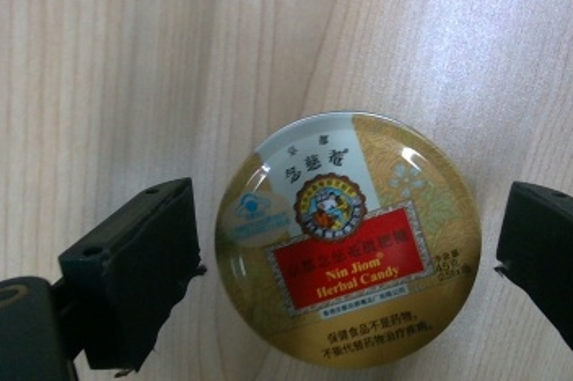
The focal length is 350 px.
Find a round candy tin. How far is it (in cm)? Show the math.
Position in the image: (347, 235)
Edges: (256, 150), (438, 332)
Span in pixels = √((438 - 256)² + (332 - 150)²) = 257 px
True span ≈ 6.7 cm
Distance = focal length · true span / span in pixels = 350 · 6.7 / 257 = 9.1 cm
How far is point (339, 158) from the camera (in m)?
0.087
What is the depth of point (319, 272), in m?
0.092
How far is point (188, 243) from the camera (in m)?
0.088
